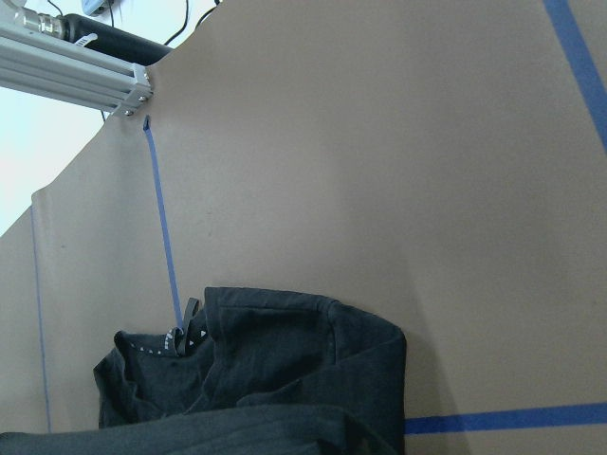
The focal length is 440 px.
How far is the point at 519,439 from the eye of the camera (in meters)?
0.240

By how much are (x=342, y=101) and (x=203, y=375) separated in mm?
280

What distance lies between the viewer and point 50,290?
2.263ft

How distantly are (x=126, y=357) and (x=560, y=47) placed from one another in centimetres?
50.3

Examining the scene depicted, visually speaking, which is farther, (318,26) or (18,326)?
(18,326)

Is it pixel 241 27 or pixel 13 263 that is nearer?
pixel 241 27

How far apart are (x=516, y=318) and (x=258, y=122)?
25.9 centimetres

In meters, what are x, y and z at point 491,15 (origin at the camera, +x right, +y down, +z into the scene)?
(0.112, -0.126, 0.261)

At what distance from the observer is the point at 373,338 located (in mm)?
297

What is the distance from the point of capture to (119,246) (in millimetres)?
547

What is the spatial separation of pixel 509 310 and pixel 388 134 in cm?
13.8

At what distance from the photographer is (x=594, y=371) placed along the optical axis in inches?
8.64

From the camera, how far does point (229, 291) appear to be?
0.391 metres

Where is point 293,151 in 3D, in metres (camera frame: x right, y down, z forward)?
(-0.009, -0.062, 0.362)

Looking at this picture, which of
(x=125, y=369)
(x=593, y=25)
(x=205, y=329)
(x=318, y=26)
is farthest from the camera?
(x=125, y=369)

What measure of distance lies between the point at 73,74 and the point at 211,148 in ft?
0.510

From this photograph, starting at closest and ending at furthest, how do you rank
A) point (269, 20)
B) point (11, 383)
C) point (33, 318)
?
point (269, 20)
point (33, 318)
point (11, 383)

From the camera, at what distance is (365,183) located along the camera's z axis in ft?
1.032

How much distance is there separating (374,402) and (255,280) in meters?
0.150

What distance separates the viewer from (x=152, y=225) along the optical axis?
1.637 feet

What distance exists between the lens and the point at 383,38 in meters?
0.309

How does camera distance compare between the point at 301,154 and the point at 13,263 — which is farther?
the point at 13,263

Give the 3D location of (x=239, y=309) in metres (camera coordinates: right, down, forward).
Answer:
(-0.056, 0.071, 0.373)
